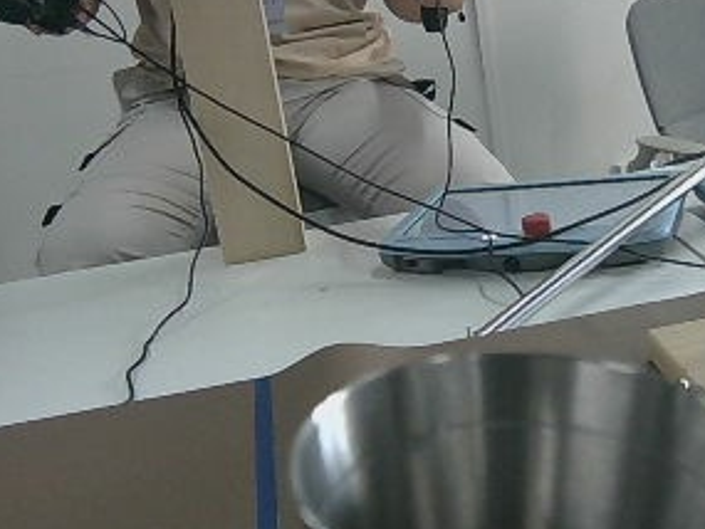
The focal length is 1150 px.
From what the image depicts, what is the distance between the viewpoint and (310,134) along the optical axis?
1642 mm

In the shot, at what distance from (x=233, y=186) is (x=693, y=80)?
4.091ft

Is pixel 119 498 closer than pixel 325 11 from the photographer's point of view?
Yes

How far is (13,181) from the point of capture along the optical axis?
2.550 metres

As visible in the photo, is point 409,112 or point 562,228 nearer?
point 562,228

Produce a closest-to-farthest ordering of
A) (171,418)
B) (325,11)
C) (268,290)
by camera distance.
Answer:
(171,418) < (268,290) < (325,11)

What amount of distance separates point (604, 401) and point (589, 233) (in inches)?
34.45

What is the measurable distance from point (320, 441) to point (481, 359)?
4.0cm

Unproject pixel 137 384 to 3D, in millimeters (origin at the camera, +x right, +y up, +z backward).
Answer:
(-185, -103, -1010)

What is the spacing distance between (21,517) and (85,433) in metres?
0.087

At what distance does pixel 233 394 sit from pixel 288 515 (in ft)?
0.509

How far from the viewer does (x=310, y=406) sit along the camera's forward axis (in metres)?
0.642

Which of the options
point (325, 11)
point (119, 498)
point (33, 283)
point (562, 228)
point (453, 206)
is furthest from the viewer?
point (325, 11)

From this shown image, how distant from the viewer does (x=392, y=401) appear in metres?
0.235

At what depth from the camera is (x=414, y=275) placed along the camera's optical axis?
116.1 cm

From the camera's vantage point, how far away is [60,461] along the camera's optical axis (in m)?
0.634

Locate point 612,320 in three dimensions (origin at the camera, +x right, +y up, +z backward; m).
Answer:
(0.157, -0.034, -0.688)

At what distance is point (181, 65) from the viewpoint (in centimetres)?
124.0

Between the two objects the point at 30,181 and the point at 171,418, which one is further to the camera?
the point at 30,181

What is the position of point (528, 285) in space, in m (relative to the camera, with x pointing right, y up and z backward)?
(0.166, -0.020, -1.082)

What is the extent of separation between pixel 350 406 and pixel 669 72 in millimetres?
2076

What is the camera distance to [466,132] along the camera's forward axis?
1561 millimetres

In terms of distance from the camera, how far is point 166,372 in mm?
1023
